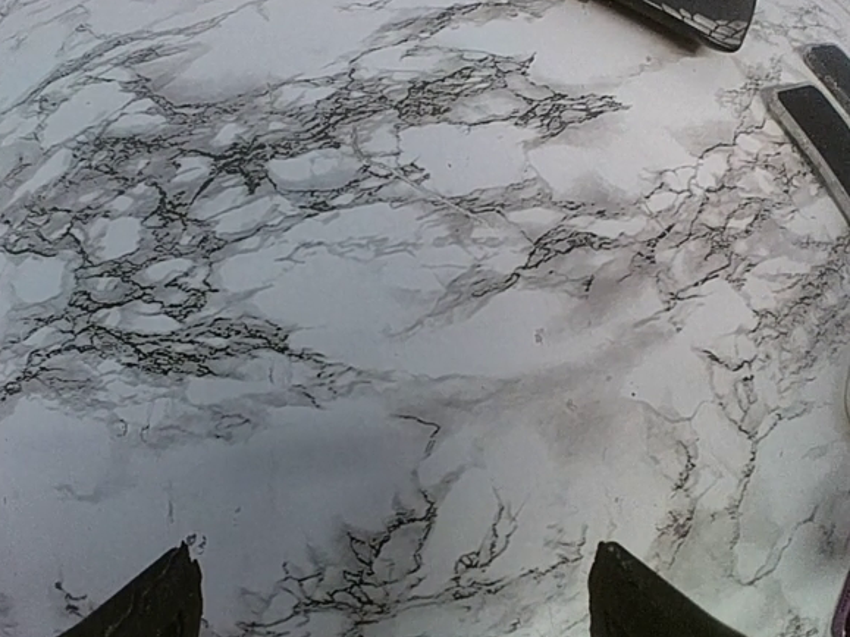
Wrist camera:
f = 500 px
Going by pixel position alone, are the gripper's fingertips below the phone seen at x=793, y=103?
Yes.
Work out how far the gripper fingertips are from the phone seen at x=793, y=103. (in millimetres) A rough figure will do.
About 347 millimeters.
